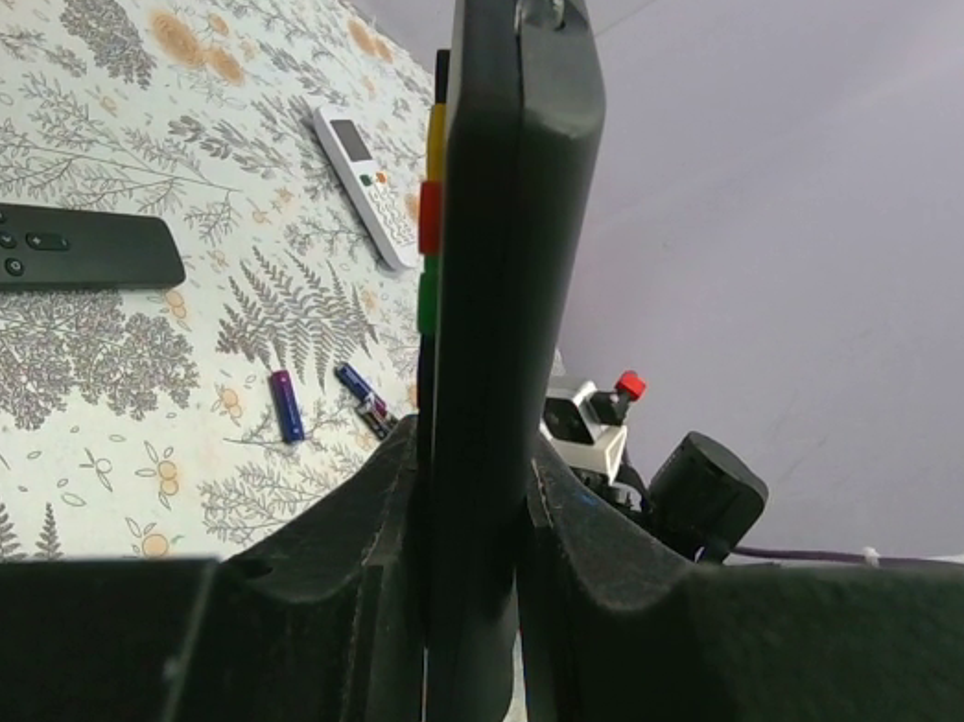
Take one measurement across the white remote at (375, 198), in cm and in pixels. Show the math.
Real span: about 14.1 cm
Edges: (326, 107), (412, 265)
Apparent span = sqrt((412 - 326)^2 + (265 - 107)^2) = 180 px
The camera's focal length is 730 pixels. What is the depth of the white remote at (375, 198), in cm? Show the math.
Depth = focal length * real span / apparent span = 730 * 14.1 / 180 = 57.2 cm
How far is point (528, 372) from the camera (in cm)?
7.2
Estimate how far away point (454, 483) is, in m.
0.083
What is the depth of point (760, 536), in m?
0.773
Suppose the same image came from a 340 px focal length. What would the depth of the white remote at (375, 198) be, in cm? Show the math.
Depth = focal length * real span / apparent span = 340 * 14.1 / 180 = 26.6 cm
